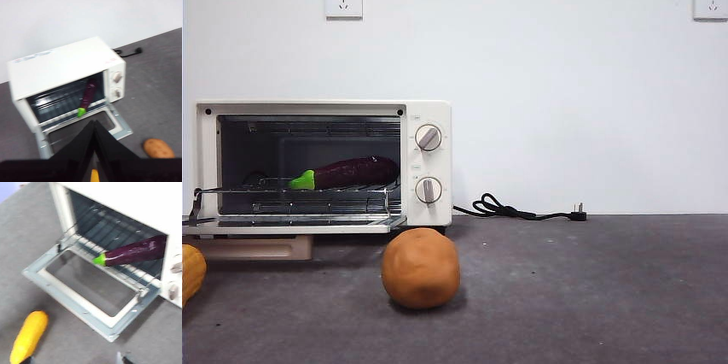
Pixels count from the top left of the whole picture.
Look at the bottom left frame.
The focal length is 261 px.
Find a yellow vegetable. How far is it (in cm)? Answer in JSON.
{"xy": [30, 337], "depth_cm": 55.3}
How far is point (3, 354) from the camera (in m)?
0.583
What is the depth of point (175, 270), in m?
0.450
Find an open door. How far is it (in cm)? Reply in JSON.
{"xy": [90, 297], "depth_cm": 62.5}
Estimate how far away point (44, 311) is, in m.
0.625
